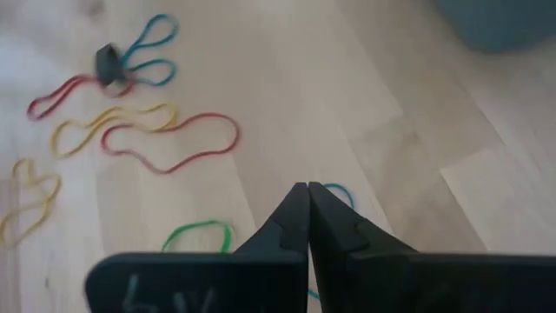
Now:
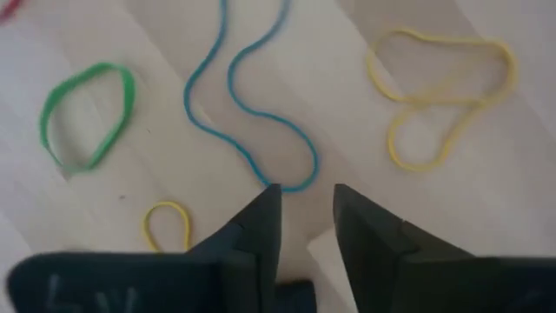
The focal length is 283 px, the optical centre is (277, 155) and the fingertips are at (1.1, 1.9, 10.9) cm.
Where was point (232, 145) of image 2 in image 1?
out of view
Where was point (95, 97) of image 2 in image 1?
[201, 240]
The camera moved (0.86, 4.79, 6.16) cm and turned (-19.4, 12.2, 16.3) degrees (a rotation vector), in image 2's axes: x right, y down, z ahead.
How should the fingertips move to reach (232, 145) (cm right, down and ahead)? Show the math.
Same point in image 1: out of view, so can't triangulate
Estimated depth ≈ 15.7 cm
Right of the camera = (x − centre x) × depth ÷ focal length = (232 − 277) × 15.7 ÷ 283 = -2.5 cm
Down from the camera = (y − centre y) × depth ÷ focal length = (145 − 155) × 15.7 ÷ 283 = -0.6 cm
Offset = (right, down, depth) − fingertips = (-2.5, -0.6, 15.7) − (1.1, 1.9, 10.9) = (-3.6, -2.5, 4.8) cm
Is that point where the fingertips would close? no
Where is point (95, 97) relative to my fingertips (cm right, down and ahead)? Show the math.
Same point in image 1: (201, 240)
Lens distortion: small
Corrected for the turn = (201, 240) rotated by (19.4, -12.2, -16.3) degrees = (153, 172)
Shift in y = 172 − 97 = 75 px
Pixels from centre = 172 − 155 = 17 px
Depth = (focal length × move down − pixels from centre × move ahead) ÷ shift = (283 × 4.79 − 17 × 6.16) ÷ 75 = (1355.57 − 104.72) ÷ 75 = 1250.85 ÷ 75 = 16.7 cm
Right of the camera = (x − centre x) × depth ÷ focal length = (95 − 277) × 16.7 ÷ 283 = -10.7 cm
Down from the camera = (y − centre y) × depth ÷ focal length = (97 − 155) × 16.7 ÷ 283 = -3.4 cm
Offset = (right, down, depth) − fingertips = (-10.7, -3.4, 16.7) − (1.1, 1.9, 10.9) = (-11.8, -5.3, 5.8) cm
Is that point where the fingertips would close? no
